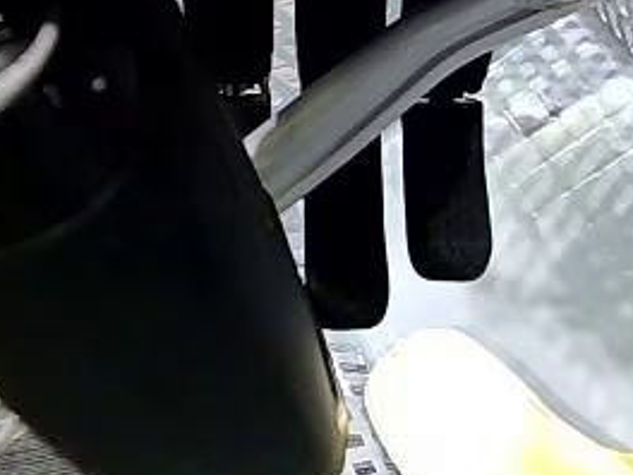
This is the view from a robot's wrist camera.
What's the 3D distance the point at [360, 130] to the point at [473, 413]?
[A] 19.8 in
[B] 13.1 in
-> [B]
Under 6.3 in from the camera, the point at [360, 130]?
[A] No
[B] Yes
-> [B]
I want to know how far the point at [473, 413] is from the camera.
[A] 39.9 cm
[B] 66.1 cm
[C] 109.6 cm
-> [A]
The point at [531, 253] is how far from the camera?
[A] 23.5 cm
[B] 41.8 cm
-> [B]
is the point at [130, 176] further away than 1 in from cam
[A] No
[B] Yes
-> [B]
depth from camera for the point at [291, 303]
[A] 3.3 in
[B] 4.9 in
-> [A]
